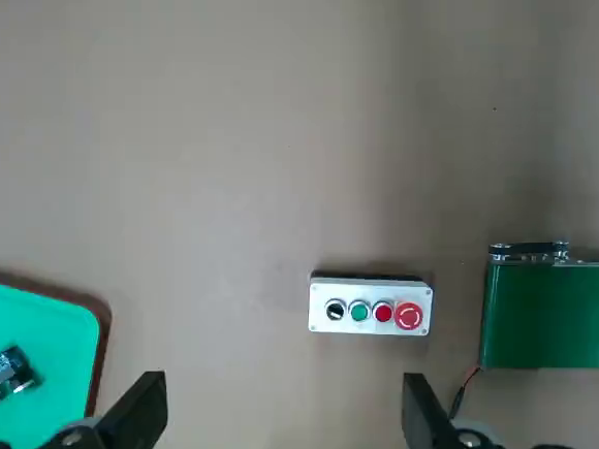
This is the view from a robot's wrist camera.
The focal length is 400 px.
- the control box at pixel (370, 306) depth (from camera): 55.6 cm
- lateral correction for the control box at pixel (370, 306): right
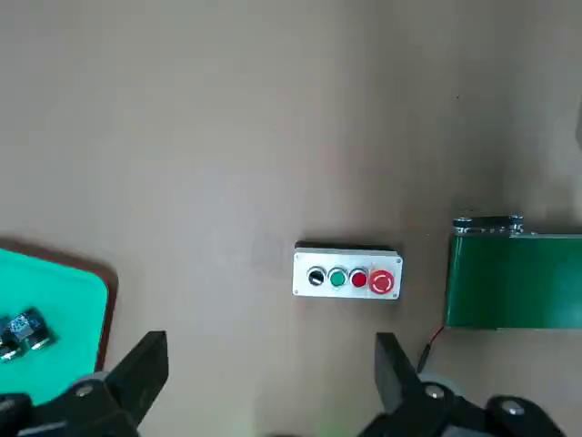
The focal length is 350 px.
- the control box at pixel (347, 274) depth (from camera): 55.2 cm
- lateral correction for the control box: right
